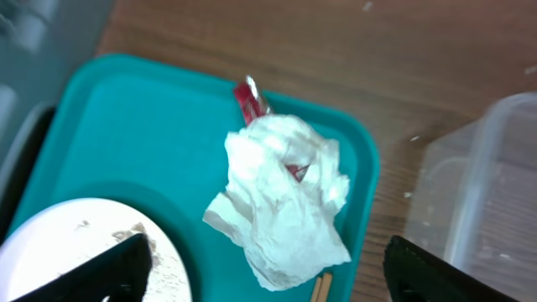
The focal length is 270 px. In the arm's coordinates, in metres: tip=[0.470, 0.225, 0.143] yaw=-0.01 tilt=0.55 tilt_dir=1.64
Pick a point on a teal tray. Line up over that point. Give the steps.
Teal tray: pixel (148, 114)
Spot straight below the gripper: (273, 214)
Gap right in the image ≈ -0.126 m
Gap up in the image ≈ 0.091 m
Image right, in the arm's axes = (cos(yaw), sin(yaw)) = (cos(-0.01), sin(-0.01)) = (1.000, -0.010)
Image up, in the arm's axes = (-sin(yaw), cos(yaw)) = (0.010, 1.000)
Move = gap right × image right + gap up × image up = -0.126 × (1.000, -0.010) + 0.091 × (0.010, 1.000) = (-0.125, 0.092) m
Goal = tip + move = (0.470, 0.225) + (-0.125, 0.092) = (0.345, 0.317) m
Length of the move = √((-0.125)² + 0.092²) = 0.155 m
Already lined up (within 0.02 m)? 0.155 ≥ 0.02, so no
